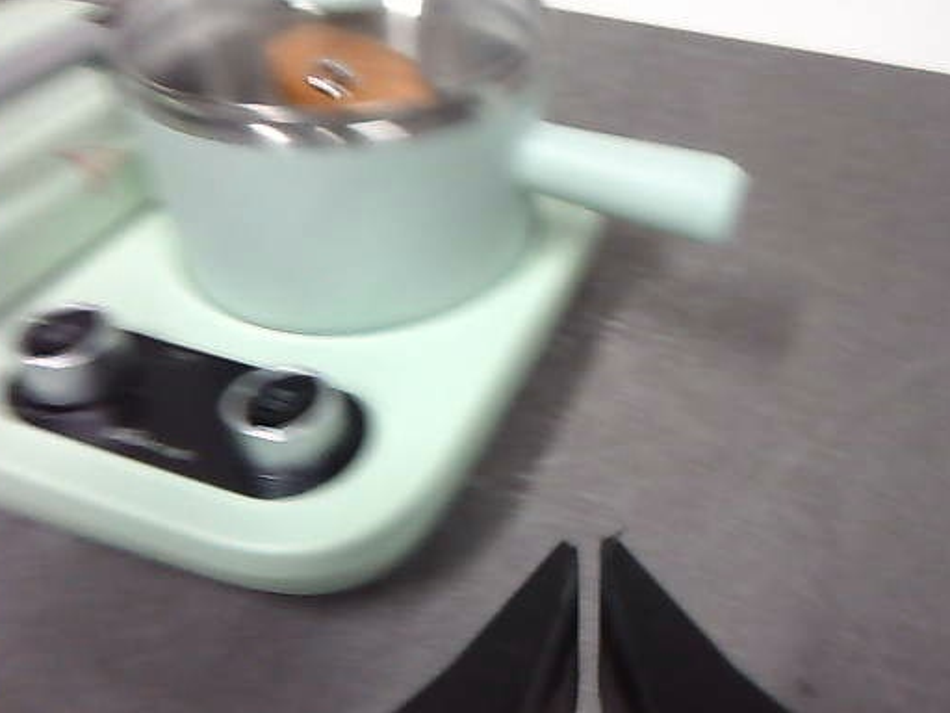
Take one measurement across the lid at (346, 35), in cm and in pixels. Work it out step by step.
Physical size ≈ 15.0 cm
Opposite edges: (117, 35), (539, 35)
Size in the image = 539 − 117 = 422 px
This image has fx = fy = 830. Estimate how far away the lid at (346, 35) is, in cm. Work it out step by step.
Depth = focal length × physical size ÷ size in the image = 830 × 15.0 ÷ 422 = 29.5 cm
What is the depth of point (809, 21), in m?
0.67
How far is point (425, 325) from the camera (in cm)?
32.6
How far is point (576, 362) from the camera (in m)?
0.40
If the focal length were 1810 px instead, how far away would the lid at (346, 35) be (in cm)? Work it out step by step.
Depth = focal length × physical size ÷ size in the image = 1810 × 15.0 ÷ 422 = 64.3 cm
